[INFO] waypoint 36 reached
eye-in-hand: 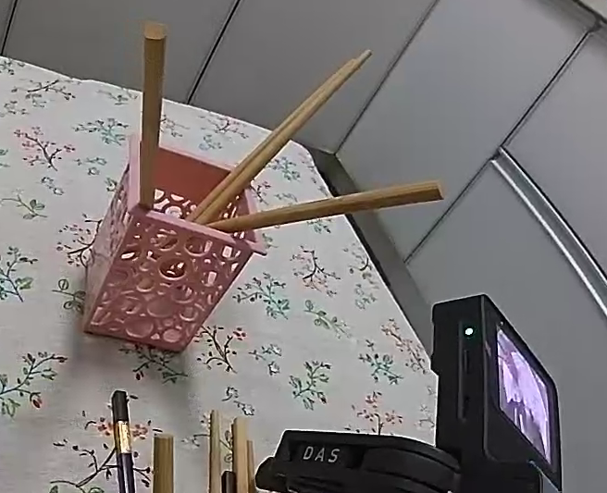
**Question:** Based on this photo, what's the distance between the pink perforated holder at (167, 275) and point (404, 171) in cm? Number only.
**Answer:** 96.2

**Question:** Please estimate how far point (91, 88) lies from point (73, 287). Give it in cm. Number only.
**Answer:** 27.7

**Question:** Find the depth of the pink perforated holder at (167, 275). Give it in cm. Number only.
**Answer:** 30.1

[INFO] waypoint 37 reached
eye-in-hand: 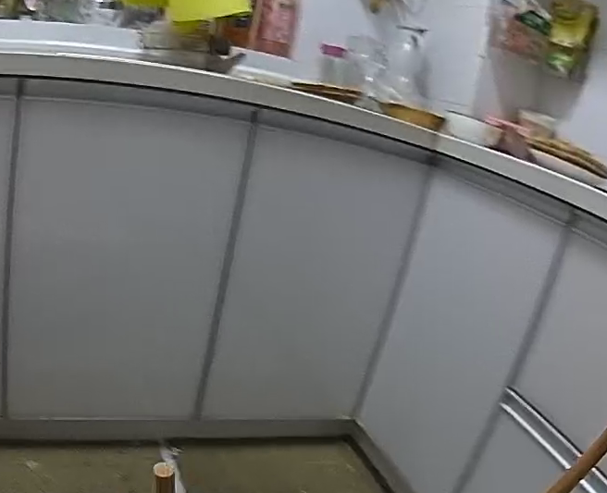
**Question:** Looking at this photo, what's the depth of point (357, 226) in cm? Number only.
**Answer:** 114.4

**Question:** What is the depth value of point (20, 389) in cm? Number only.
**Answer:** 94.0

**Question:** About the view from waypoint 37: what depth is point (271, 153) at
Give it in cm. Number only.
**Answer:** 102.0

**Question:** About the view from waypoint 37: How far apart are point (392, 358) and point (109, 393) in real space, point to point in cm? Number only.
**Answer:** 60.4

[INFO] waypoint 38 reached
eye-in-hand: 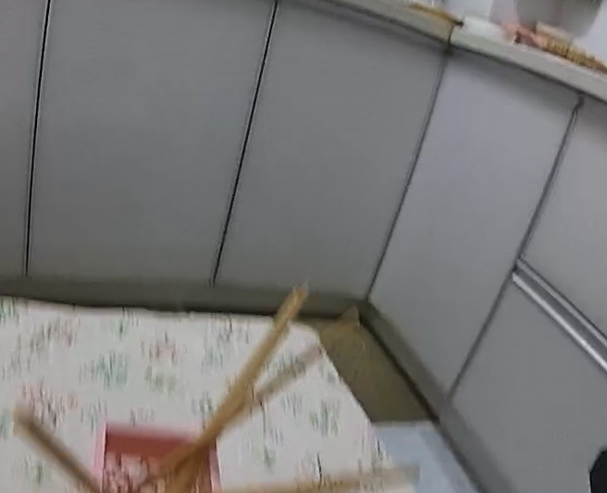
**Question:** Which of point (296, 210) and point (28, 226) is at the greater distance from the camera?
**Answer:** point (296, 210)

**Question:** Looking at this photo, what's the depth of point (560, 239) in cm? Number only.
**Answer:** 89.8

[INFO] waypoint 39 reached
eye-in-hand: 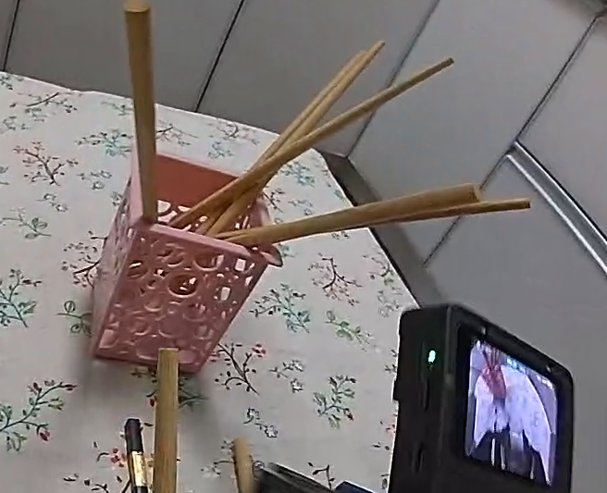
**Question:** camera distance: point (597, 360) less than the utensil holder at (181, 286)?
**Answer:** no

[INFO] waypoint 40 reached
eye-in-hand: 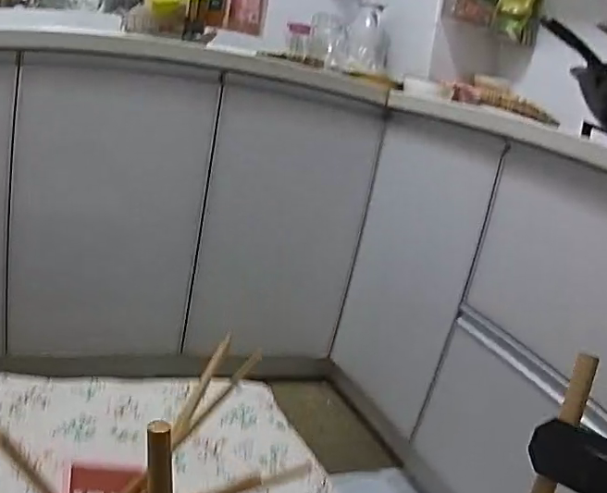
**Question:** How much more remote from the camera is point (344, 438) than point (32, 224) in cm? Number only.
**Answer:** 22.0

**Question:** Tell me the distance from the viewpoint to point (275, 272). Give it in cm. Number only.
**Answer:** 130.3

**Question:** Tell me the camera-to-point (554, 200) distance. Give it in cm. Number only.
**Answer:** 88.5

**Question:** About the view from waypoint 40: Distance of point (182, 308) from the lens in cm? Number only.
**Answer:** 122.9

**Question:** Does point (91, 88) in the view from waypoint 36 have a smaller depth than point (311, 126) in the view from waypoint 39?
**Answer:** no

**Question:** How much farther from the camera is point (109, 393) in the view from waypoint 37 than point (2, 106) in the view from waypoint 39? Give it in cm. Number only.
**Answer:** 58.2

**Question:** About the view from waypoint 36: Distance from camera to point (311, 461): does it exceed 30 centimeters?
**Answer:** no

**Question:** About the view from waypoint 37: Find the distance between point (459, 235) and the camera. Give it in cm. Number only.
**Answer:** 108.5

